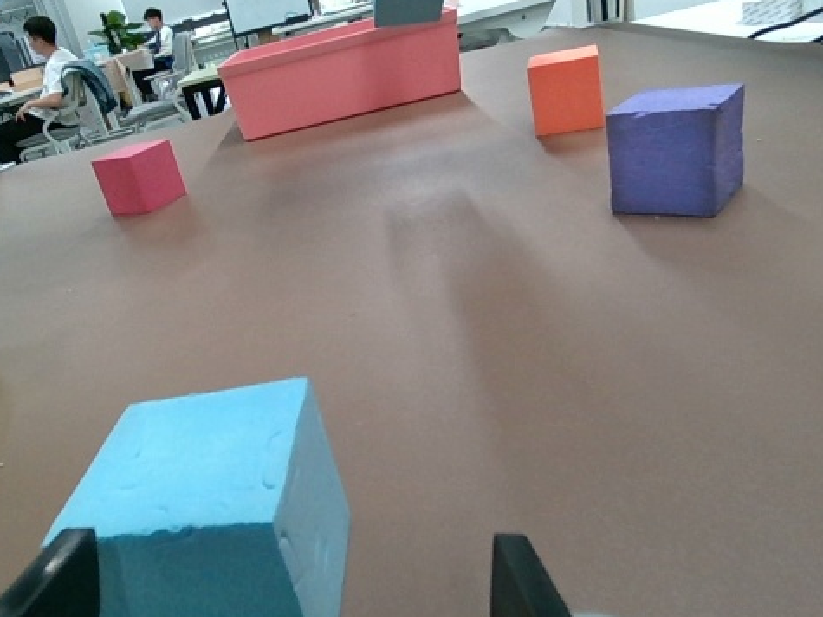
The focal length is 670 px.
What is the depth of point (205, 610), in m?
0.166
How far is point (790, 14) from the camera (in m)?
0.861
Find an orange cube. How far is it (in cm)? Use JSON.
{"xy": [567, 87], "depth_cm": 58.8}
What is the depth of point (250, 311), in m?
0.410
